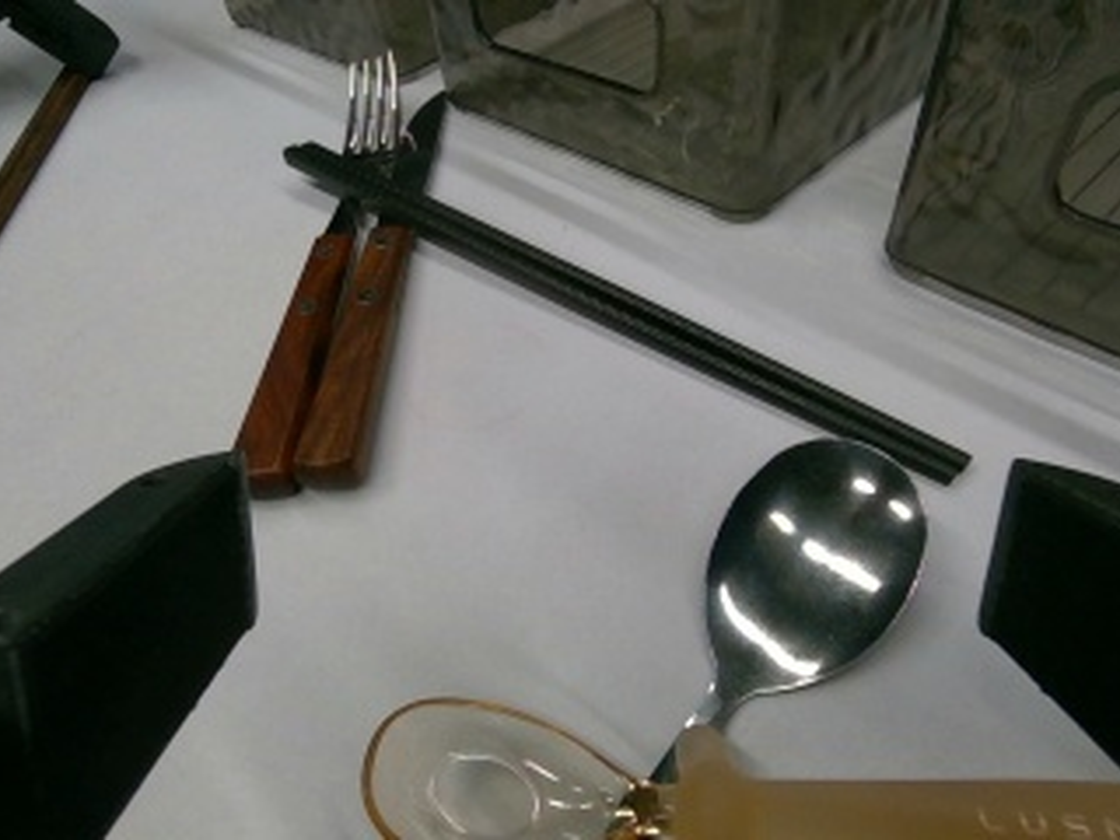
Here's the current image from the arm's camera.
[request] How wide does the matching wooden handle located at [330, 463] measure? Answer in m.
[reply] 0.015m.
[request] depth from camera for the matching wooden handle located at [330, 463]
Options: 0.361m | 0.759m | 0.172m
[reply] 0.172m
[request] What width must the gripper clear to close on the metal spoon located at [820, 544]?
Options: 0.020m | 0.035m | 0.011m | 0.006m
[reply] 0.035m
